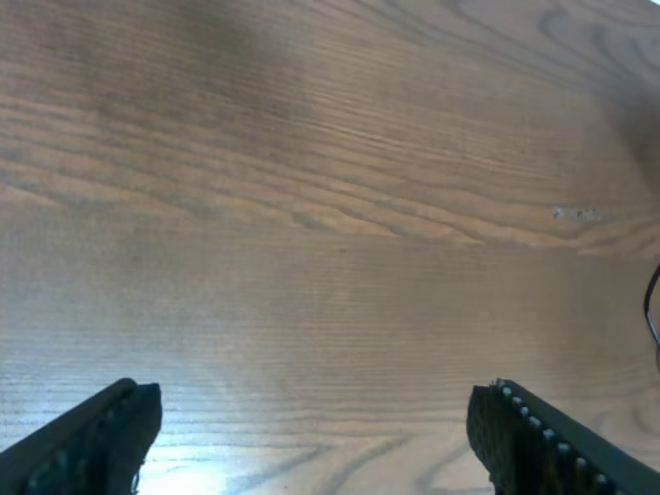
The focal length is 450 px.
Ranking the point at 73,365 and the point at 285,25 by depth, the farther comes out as the point at 285,25.
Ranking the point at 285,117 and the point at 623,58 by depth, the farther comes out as the point at 623,58.
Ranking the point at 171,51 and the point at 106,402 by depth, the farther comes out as the point at 171,51.
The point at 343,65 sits 0.397 metres from the camera.
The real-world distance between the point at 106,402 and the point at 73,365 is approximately 0.256 metres.
